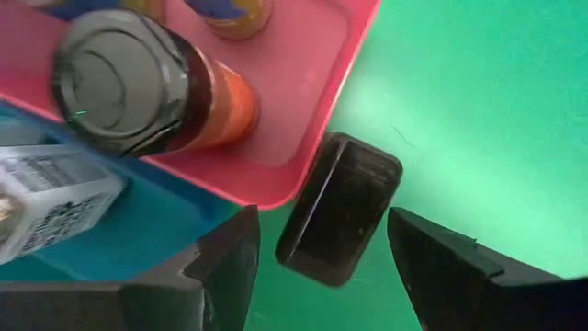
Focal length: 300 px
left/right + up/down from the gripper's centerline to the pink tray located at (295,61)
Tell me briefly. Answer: Move the gripper 1.2 centimetres left and 5.2 centimetres up.
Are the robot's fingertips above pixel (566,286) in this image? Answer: Yes.
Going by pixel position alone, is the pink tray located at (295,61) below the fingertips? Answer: No.
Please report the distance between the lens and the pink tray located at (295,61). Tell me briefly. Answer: Approximately 18.6 centimetres.
